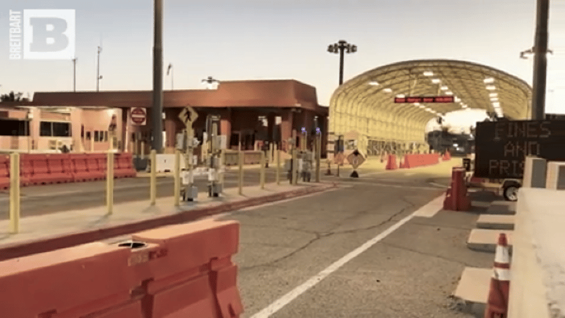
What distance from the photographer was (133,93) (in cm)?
5250

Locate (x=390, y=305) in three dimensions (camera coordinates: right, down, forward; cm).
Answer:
(113, 154, 578)

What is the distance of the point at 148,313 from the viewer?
3680mm

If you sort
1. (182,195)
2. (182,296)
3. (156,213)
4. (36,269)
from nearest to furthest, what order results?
(36,269) → (182,296) → (156,213) → (182,195)

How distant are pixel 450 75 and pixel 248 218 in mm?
39065

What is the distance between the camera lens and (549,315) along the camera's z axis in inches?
62.9

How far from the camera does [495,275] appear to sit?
5145 millimetres

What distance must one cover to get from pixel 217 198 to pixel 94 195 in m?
3.85

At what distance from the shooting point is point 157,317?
3738 millimetres

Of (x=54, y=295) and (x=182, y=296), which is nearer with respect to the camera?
(x=54, y=295)

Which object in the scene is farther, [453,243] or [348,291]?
[453,243]

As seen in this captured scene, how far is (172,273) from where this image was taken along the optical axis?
12.8ft

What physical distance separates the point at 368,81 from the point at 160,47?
1069 inches

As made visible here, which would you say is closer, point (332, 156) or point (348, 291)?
point (348, 291)

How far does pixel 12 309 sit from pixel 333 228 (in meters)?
8.51

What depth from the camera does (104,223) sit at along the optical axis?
10.0 meters

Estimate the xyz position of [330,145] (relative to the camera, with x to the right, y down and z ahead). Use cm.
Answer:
(407, -118, 4619)

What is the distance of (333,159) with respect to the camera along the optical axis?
46.2 m

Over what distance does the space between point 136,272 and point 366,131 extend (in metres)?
57.5

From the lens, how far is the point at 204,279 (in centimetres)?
434

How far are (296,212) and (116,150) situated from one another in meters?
28.3

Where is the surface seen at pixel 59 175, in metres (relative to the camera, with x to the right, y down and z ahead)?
(-7.99, 0.60, 19.67)

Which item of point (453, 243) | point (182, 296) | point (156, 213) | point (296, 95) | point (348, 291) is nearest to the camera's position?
point (182, 296)
